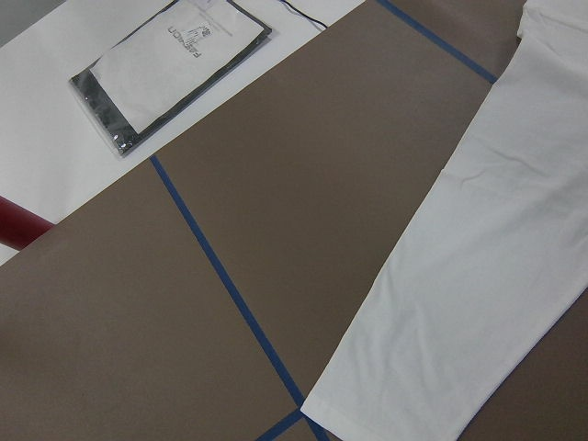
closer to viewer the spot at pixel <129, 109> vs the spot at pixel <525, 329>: The spot at pixel <525, 329>.
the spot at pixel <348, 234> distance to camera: 48.6 cm.
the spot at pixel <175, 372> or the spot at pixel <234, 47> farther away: The spot at pixel <234, 47>.
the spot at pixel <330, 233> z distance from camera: 49.2 cm.
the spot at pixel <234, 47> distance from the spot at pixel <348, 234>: 50.5 cm.
